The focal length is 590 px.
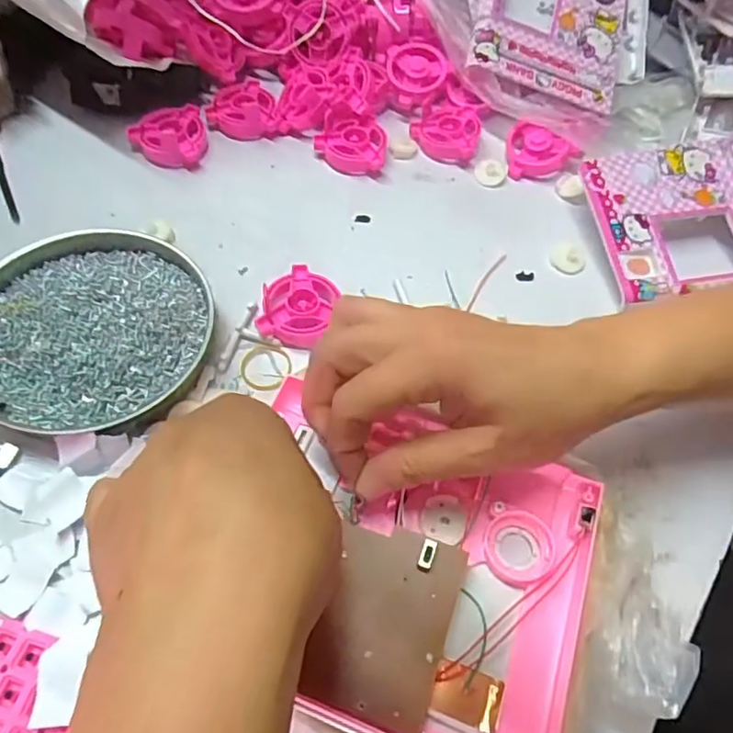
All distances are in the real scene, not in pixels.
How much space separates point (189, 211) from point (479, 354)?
0.27m

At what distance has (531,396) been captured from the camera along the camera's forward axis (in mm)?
229

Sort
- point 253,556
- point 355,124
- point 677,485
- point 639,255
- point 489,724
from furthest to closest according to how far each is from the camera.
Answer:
point 355,124, point 639,255, point 677,485, point 489,724, point 253,556

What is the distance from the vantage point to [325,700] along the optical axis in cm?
22.5

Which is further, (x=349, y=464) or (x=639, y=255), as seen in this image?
(x=639, y=255)

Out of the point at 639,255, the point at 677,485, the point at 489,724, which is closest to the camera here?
the point at 489,724

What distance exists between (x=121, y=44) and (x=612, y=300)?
0.38 m

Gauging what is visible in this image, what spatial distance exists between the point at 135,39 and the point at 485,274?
0.970 ft

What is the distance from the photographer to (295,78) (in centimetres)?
46.3

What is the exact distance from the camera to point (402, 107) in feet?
1.57

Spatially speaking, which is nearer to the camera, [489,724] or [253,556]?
[253,556]

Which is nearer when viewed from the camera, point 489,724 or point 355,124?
point 489,724

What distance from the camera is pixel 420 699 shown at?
0.746 ft

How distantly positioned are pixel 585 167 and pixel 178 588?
0.38 meters

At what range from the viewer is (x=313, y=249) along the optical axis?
0.40 m

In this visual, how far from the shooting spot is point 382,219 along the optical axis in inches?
16.42

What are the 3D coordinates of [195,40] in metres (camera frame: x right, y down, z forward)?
(-0.129, -0.245, 0.443)

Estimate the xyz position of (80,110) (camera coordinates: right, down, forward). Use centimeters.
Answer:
(-21.6, -19.3, 44.4)

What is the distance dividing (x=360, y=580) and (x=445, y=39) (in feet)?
1.37

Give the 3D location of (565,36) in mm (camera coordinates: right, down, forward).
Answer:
(155, -257, 458)

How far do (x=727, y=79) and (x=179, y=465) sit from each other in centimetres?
49.9

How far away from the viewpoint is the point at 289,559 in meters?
0.16

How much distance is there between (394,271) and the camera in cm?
39.3
